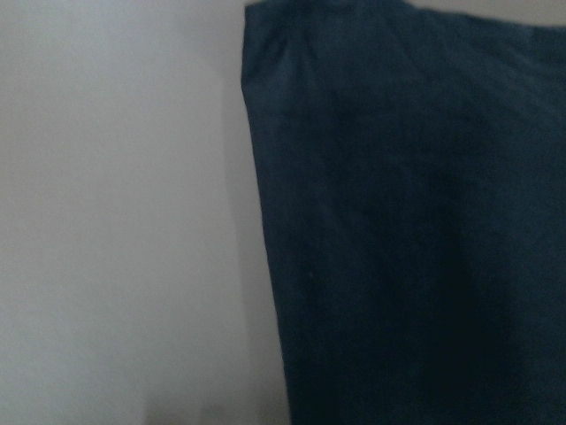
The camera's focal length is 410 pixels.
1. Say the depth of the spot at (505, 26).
From the viewpoint of this photo, the spot at (505, 26) is 0.284 m away.
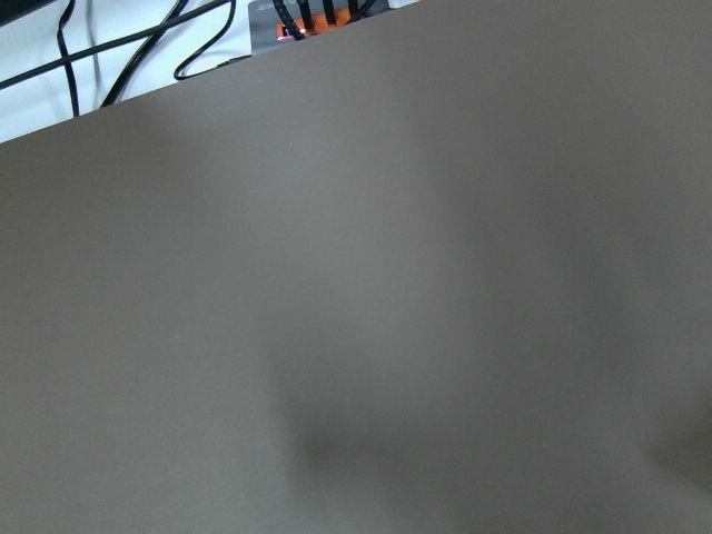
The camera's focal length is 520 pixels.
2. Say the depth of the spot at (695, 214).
From the viewpoint of this photo, the spot at (695, 214) is 0.238 m away.
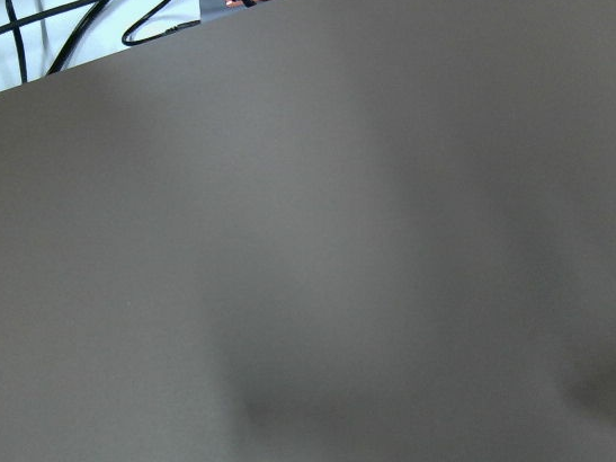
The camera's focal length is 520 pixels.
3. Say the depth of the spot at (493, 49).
From the viewpoint of this photo, the spot at (493, 49) is 0.272 m away.
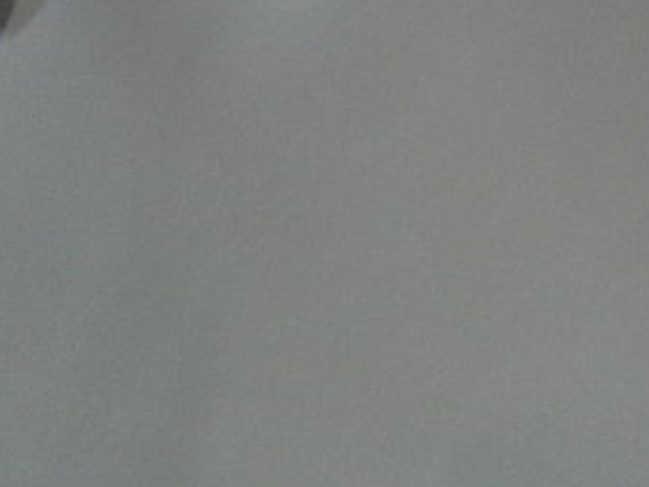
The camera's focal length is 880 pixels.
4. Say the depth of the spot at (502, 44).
From the viewpoint of this photo, the spot at (502, 44) is 0.321 m away.
